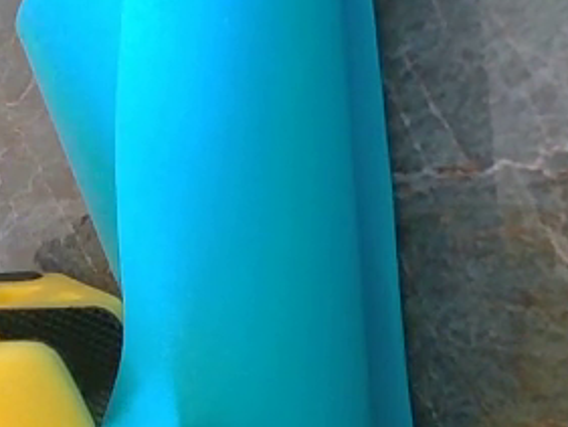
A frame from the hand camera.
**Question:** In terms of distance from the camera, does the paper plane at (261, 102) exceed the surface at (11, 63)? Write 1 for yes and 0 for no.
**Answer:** 0

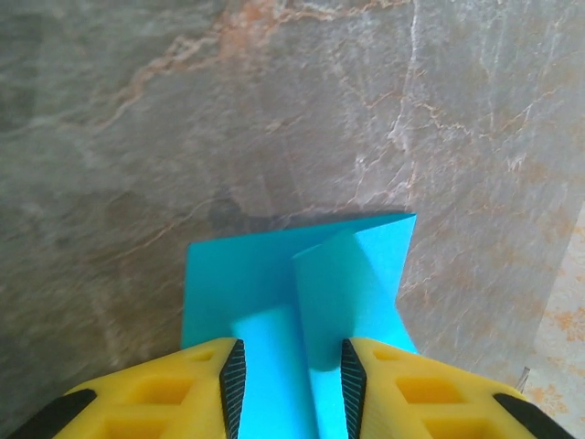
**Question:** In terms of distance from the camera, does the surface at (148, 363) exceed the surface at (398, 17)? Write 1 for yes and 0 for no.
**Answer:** 0

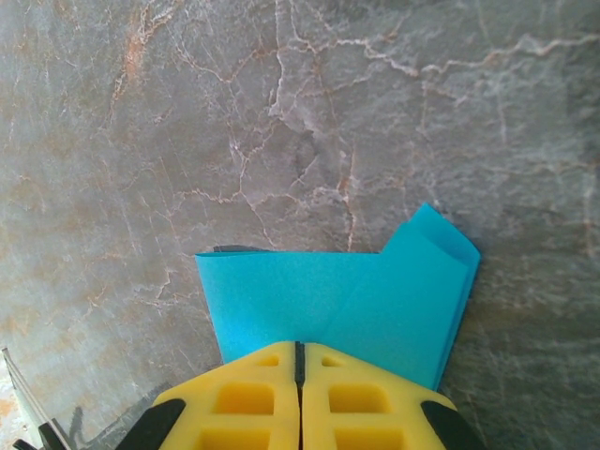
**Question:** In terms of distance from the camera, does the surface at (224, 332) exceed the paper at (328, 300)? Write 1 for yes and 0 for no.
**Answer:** 1

